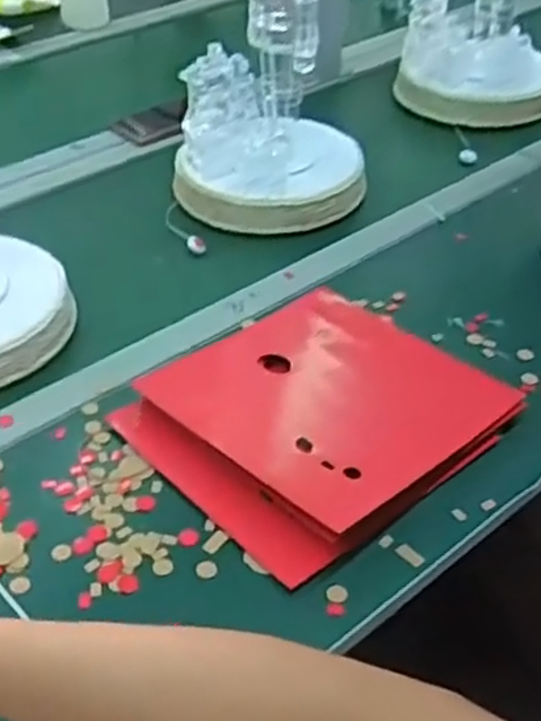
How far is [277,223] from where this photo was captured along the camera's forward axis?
3.085ft

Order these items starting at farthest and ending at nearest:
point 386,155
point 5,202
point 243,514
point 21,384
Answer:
point 386,155, point 5,202, point 21,384, point 243,514

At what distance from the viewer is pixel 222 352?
72.8cm

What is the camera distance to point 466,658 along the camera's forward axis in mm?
1115

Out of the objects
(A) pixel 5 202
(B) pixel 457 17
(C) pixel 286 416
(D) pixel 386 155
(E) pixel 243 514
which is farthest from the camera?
(D) pixel 386 155

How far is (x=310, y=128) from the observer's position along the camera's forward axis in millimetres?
972

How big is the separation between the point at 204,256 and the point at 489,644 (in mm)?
646

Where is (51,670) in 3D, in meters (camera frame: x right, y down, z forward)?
(-0.096, 0.136, 0.343)

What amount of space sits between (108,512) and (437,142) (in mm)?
832

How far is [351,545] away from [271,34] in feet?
1.974

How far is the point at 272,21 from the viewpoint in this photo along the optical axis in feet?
2.989

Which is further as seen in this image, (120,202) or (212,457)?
(120,202)

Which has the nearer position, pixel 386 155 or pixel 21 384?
pixel 21 384

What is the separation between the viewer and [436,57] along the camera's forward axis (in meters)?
1.200

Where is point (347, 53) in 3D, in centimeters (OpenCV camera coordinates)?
(10.8, -43.6, 127.2)

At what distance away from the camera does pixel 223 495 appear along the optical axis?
0.592 m

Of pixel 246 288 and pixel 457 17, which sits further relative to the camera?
pixel 457 17

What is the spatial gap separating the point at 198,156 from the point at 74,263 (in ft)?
0.592

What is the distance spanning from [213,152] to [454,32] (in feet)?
1.462

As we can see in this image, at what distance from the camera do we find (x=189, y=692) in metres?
0.324

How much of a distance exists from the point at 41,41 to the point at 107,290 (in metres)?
0.718

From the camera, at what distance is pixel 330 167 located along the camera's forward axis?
0.949 metres

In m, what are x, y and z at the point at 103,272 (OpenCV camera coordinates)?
(-0.175, -0.087, 0.869)
